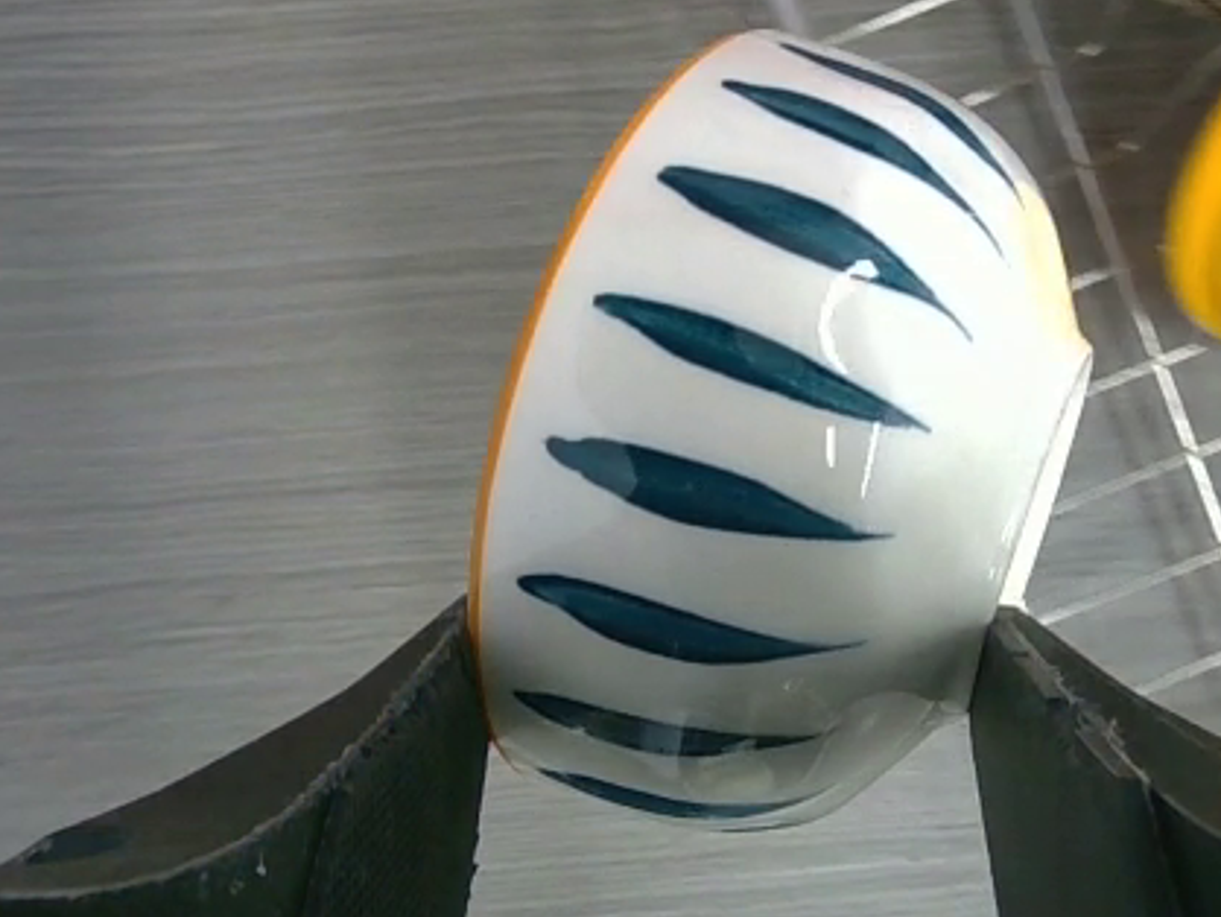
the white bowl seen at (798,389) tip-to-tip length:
8.9 centimeters
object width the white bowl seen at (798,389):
6.1 centimeters
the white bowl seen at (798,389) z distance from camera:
11.2 centimeters
